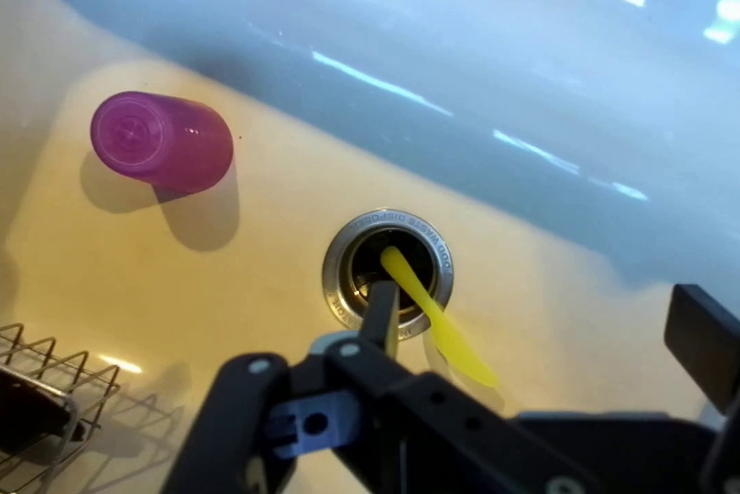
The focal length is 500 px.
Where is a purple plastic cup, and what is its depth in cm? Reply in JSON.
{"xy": [160, 136], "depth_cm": 33.3}
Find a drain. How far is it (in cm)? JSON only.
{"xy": [386, 227], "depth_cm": 43.5}
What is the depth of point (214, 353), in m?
0.43
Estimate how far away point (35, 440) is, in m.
0.30
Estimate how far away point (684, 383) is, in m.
0.43
